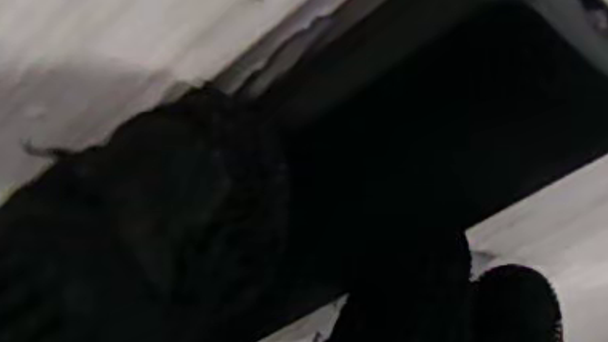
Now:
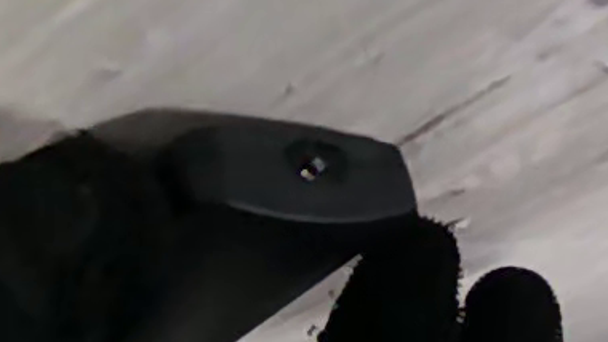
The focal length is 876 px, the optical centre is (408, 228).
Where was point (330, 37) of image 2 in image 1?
out of view
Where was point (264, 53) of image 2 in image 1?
out of view
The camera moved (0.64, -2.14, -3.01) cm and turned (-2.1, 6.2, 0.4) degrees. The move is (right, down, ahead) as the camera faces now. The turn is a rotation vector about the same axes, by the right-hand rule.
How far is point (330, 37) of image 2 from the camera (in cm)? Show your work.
Match in image 1: out of view, so can't triangulate
Estimated depth: about 10.2 cm
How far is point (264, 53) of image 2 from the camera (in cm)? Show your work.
Match in image 1: out of view, so can't triangulate
Estimated depth: about 10.2 cm
